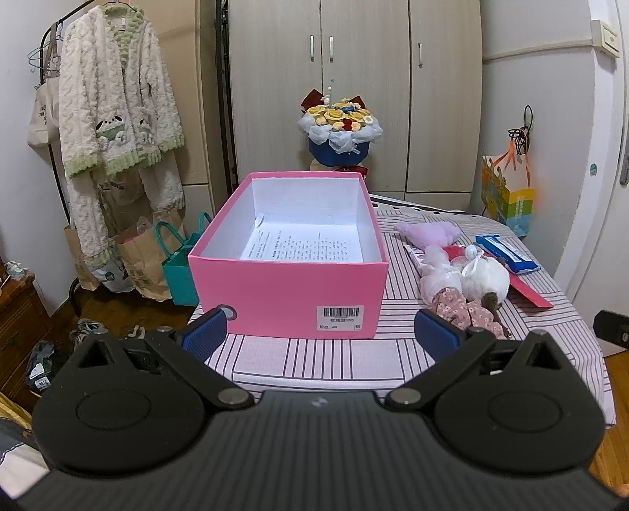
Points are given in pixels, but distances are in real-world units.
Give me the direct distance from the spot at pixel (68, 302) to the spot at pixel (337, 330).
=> approx. 63.3 in
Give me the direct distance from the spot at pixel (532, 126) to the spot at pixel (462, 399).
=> approx. 41.8 in
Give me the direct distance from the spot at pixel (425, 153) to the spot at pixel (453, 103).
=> approx. 10.1 in
